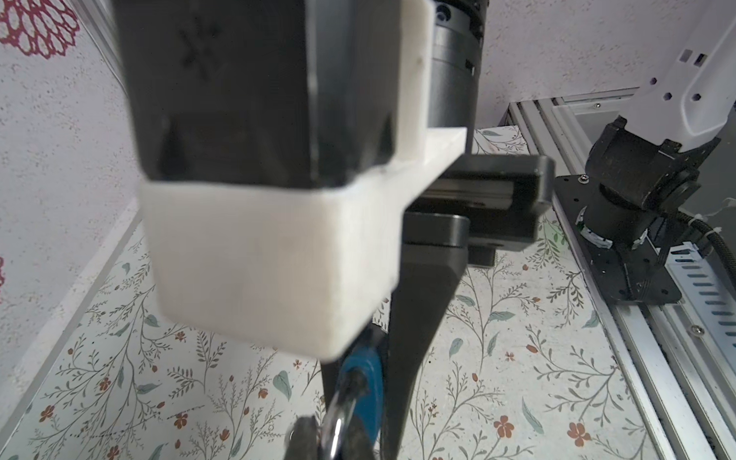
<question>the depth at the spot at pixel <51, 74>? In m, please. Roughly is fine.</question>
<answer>That's 0.49 metres.</answer>
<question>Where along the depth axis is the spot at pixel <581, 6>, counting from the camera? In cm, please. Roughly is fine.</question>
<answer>Estimated at 58 centimetres.</answer>
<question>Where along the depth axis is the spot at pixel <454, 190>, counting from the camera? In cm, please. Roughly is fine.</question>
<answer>Roughly 11 centimetres.</answer>
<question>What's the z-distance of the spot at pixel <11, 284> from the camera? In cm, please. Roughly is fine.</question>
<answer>The spot at pixel <11, 284> sits about 41 centimetres away.</answer>
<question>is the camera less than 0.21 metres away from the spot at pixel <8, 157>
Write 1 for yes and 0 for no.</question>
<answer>0</answer>
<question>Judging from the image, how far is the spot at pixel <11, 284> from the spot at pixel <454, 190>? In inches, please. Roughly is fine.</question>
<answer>Straight line: 24 inches.</answer>
